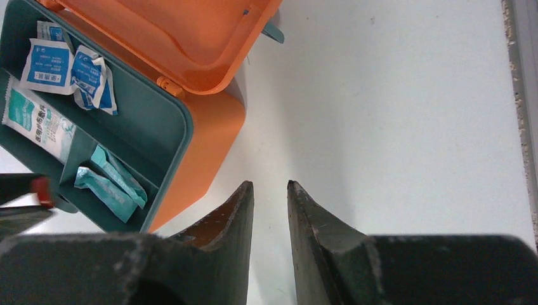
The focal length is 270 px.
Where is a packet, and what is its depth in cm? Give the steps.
Pixel: (111, 195)
Edge pixels: (77, 172), (132, 213)
Size in pixels = sqrt((132 - 77)**2 + (213 - 172)**2) = 69 px
Actual size ~ 7.3 cm
Depth = focal length * actual size / size in pixels = 270 * 7.3 / 69 = 28.6 cm
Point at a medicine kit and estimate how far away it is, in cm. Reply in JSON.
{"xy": [172, 44], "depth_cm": 22.9}
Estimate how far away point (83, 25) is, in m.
0.236
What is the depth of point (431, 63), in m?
0.265
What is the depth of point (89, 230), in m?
0.461
